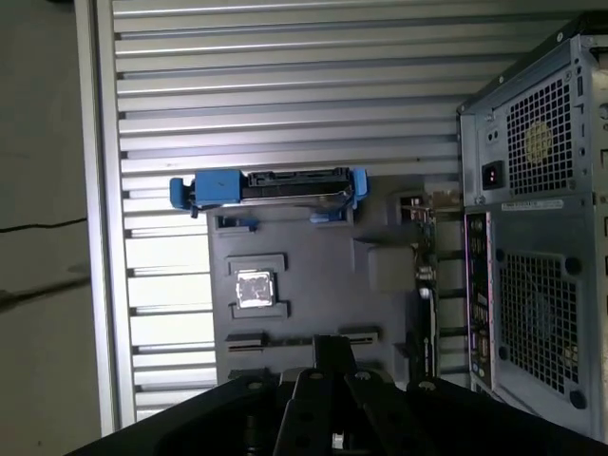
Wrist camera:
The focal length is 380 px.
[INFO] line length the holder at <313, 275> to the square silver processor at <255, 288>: 6 cm.
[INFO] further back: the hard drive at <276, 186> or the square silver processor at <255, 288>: The square silver processor.
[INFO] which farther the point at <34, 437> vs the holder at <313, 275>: The point at <34, 437>.
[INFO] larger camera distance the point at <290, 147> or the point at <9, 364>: The point at <9, 364>.
